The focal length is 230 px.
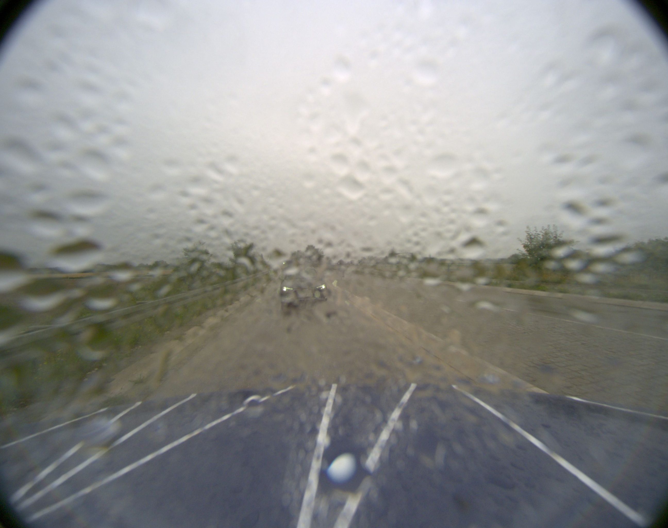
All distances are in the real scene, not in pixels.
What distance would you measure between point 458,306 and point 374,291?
14.9ft

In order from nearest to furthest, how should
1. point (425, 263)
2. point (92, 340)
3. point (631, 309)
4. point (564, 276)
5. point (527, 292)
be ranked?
point (92, 340) → point (631, 309) → point (527, 292) → point (564, 276) → point (425, 263)

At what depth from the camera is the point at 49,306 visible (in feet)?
168

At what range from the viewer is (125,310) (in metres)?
6.78

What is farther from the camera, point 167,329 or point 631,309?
point 631,309

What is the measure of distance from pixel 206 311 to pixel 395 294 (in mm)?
7445

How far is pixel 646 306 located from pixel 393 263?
70.6 ft

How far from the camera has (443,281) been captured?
1631 centimetres

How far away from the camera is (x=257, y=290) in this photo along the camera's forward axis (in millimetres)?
14385

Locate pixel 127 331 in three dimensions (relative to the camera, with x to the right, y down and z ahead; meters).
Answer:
(-3.63, 1.12, 4.09)

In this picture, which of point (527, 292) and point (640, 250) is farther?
point (640, 250)

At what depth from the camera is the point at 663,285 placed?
9837 millimetres

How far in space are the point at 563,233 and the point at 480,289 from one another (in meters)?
8.91

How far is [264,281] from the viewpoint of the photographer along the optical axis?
17.7 m

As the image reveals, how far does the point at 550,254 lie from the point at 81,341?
73.5 feet

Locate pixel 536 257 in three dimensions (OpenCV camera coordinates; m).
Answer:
(14.52, -0.66, 16.91)

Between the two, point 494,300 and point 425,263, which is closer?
point 494,300

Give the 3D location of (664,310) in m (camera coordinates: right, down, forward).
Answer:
(9.56, 1.27, 6.81)

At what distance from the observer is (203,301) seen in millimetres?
8383

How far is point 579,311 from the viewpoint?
9.07m

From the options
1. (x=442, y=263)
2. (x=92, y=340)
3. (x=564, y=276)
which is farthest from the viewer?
(x=442, y=263)

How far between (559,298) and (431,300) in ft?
17.5

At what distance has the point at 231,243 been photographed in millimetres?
34078
